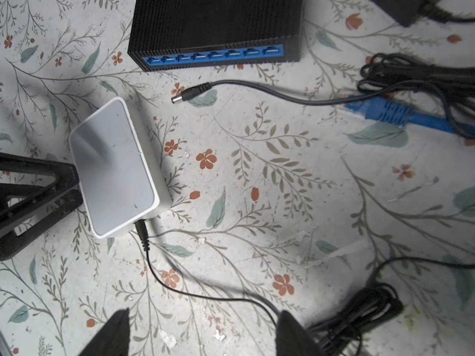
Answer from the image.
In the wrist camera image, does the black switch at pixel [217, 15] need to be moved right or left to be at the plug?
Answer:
left
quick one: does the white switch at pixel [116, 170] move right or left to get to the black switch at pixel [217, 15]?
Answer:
right
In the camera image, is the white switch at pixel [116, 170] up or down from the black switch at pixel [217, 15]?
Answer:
down
